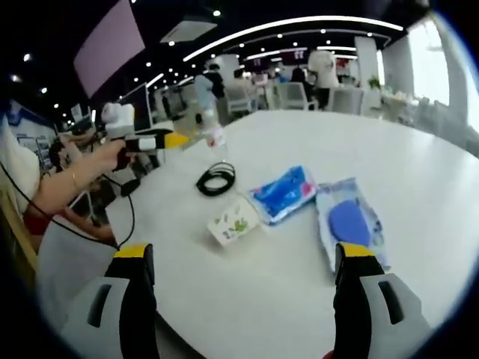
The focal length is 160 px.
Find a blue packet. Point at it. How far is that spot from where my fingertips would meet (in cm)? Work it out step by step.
Where the fingertips would meet: pixel (256, 241), depth ~ 12.8 cm
Blue packet: pixel (280, 197), depth ~ 31.5 cm
Forward = object depth - fingertip depth = 31.5 - 12.8 = 18.7 cm
Right of the fingertips ~ 6.5 cm
Down from the fingertips ~ -1.2 cm
Distance = sqrt(forward**2 + right**2 + down**2) = sqrt(18.7**2 + 6.5**2 + (-1.2)**2) = 19.8 cm
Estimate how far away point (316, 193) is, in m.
0.30
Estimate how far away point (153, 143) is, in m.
0.26
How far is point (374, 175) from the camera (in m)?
0.31
